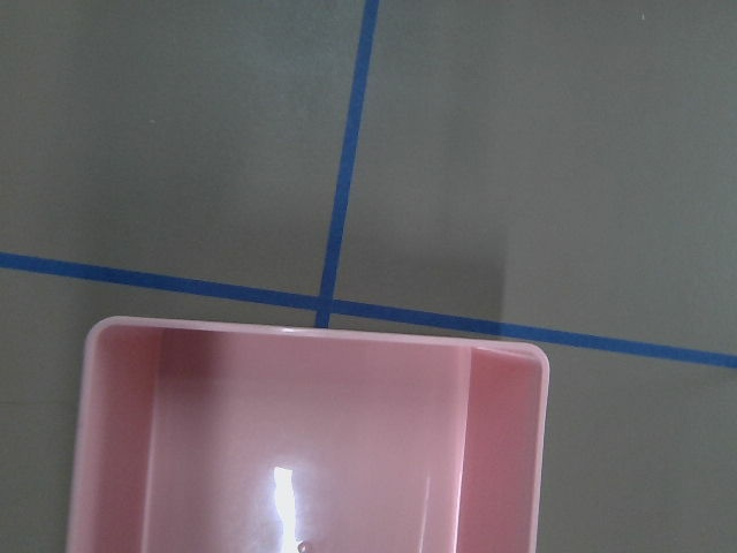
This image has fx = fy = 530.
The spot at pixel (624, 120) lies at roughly 41.3 centimeters from the camera.
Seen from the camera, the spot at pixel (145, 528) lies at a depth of 36.6 centimeters.
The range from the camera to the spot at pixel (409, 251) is 39.1 centimeters.
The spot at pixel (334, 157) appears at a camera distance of 38.5 centimeters.
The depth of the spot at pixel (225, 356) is 37.2 centimeters.
